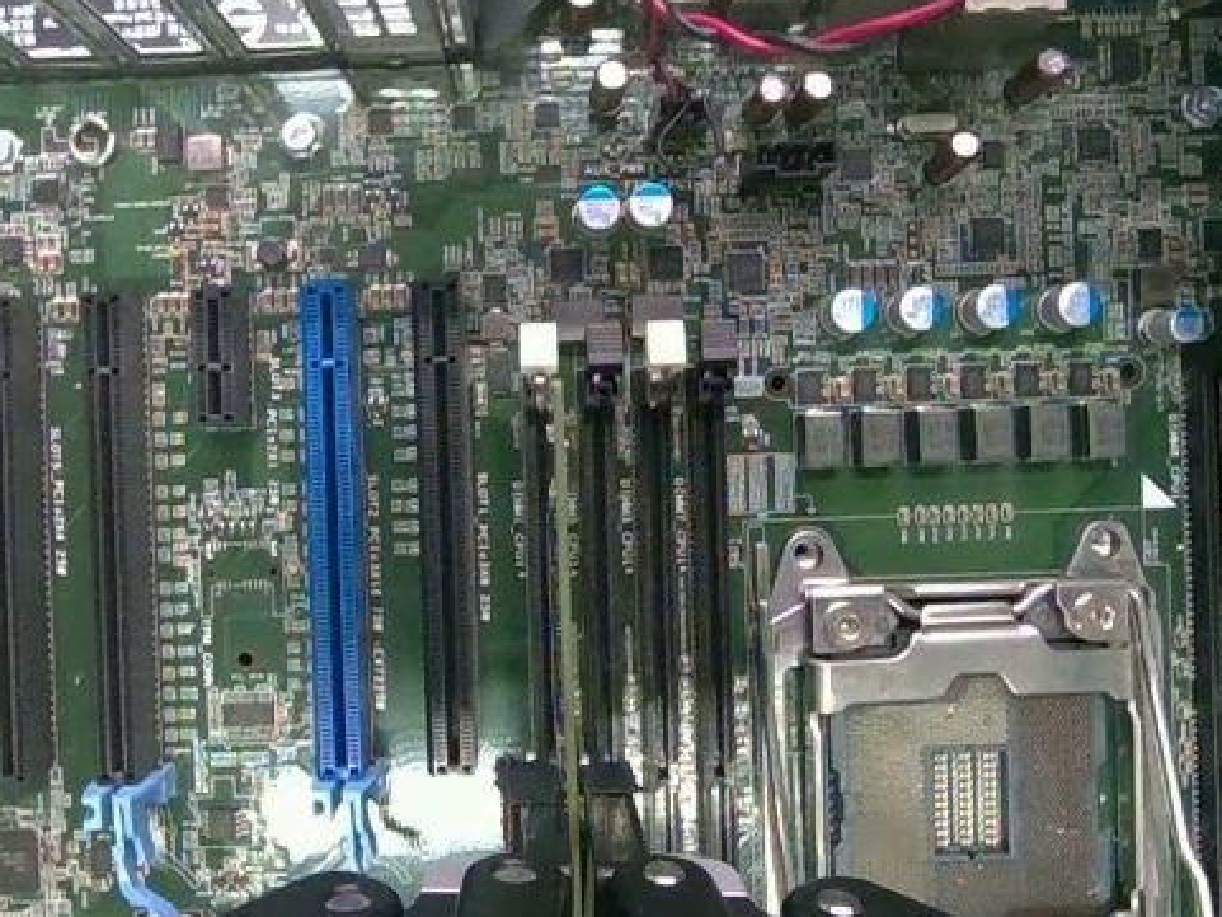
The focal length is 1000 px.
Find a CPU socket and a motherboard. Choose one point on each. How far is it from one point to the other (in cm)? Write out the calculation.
CPU socket: at (966, 765), depth: about 18.5 cm
Motherboard: at (240, 643), depth: about 19.0 cm
Gap across the image: about 13.8 cm
Depth gap = 19.0 - 18.5 = 0.5 cm
Distance = sqrt(gap across the image^2 + depth gap^2) = sqrt(13.8^2 + 0.5^2) = 13.8 cm
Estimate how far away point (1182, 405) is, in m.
0.187
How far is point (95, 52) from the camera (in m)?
0.181
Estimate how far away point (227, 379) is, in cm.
18.6
